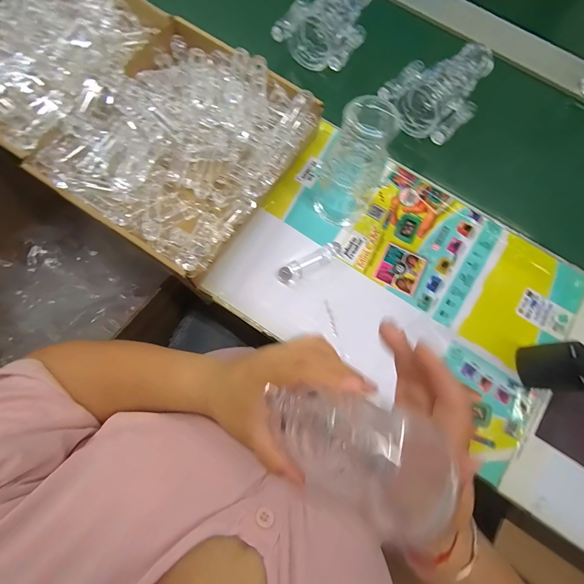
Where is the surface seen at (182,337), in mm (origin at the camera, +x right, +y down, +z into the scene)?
(-194, 81, 562)

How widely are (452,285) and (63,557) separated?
481mm

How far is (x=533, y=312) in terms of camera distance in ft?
1.49

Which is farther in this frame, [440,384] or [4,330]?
[4,330]

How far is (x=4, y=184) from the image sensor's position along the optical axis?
62.9 centimetres

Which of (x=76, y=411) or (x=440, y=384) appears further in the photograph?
(x=76, y=411)

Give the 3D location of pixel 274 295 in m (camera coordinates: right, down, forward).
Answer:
(-0.025, 0.005, 0.451)

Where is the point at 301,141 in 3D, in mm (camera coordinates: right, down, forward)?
(13, -211, 445)

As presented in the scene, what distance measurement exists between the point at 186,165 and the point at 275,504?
43.2cm

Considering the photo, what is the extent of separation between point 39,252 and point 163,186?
55.0cm

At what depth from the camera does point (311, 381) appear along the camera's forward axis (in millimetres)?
222

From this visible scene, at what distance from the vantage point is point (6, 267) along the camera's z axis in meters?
0.75

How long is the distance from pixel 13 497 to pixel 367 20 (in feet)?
2.62

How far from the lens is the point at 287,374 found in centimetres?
23.3

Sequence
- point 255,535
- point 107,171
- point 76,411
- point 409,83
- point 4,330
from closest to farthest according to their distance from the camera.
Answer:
1. point 255,535
2. point 76,411
3. point 107,171
4. point 409,83
5. point 4,330

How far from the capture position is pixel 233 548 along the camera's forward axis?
229 mm

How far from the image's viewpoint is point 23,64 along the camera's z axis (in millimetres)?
414

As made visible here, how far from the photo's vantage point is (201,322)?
56.1 centimetres

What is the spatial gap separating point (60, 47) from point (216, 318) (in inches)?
17.05

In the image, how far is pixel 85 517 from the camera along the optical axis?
0.20 m

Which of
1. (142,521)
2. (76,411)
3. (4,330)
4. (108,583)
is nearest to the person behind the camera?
(108,583)

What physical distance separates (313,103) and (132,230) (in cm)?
30.9
